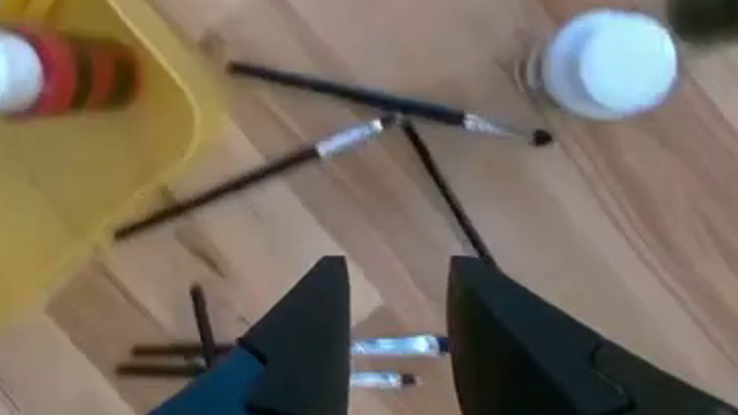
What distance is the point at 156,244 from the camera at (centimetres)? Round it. roughly 31 centimetres
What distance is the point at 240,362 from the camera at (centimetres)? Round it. roughly 7 centimetres
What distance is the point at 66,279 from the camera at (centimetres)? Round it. roughly 32 centimetres
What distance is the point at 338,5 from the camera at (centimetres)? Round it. roughly 29 centimetres
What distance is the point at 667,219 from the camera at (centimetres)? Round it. roughly 30 centimetres
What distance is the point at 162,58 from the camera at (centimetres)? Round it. roughly 23 centimetres
